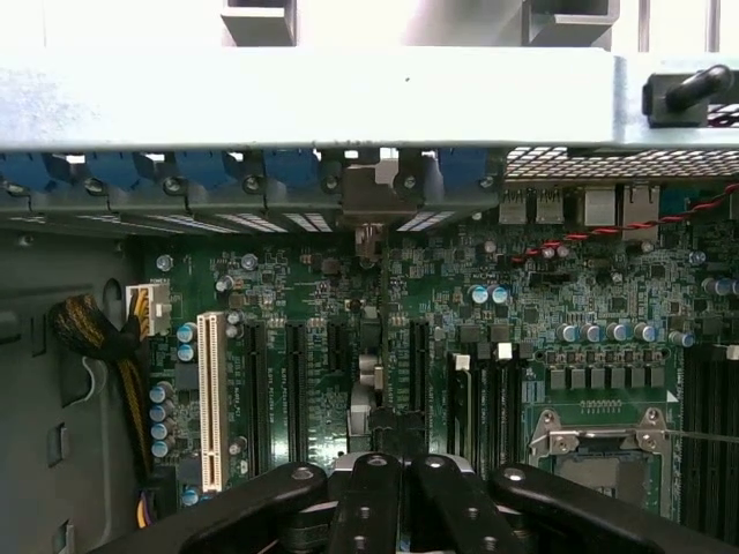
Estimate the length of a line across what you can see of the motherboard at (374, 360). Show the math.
Real span: about 27.2 cm
Opposite edges: (149, 354), (683, 369)
Apparent span = sqrt((683 - 149)^2 + (369 - 354)^2) = 534 px
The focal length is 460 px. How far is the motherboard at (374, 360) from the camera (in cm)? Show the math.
Distance = focal length * real span / apparent span = 460 * 27.2 / 534 = 23.4 cm
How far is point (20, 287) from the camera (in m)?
0.149
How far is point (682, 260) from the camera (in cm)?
23.2
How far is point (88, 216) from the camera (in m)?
0.130
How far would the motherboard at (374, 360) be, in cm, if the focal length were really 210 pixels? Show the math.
Distance = focal length * real span / apparent span = 210 * 27.2 / 534 = 10.7 cm
